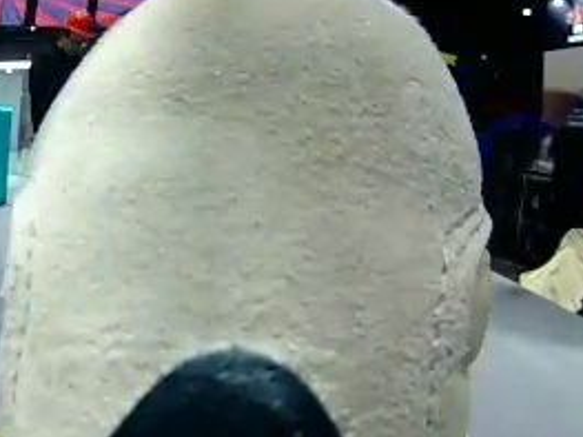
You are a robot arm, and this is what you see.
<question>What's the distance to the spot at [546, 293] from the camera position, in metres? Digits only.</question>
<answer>1.98</answer>
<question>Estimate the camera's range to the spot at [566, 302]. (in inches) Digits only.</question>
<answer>78</answer>
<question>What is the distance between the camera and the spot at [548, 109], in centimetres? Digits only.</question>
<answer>415</answer>
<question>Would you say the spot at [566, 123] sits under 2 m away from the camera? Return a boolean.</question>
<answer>false</answer>
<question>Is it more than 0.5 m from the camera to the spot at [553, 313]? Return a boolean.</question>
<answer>false</answer>
